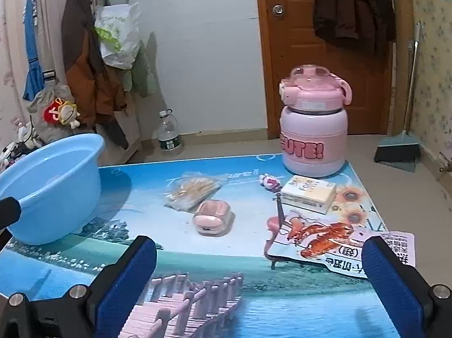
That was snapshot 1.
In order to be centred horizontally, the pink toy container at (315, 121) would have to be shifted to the left.
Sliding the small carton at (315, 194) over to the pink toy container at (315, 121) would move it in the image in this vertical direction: up.
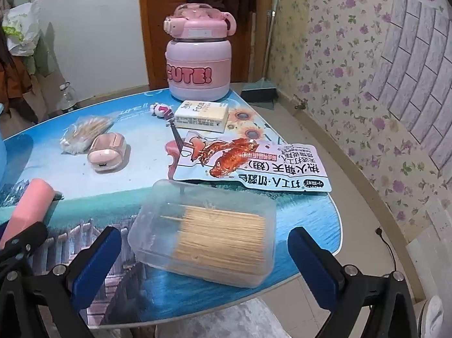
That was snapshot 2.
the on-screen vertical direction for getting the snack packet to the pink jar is up
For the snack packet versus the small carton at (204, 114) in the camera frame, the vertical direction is down.
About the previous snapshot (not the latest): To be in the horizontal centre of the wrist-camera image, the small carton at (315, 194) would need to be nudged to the left.
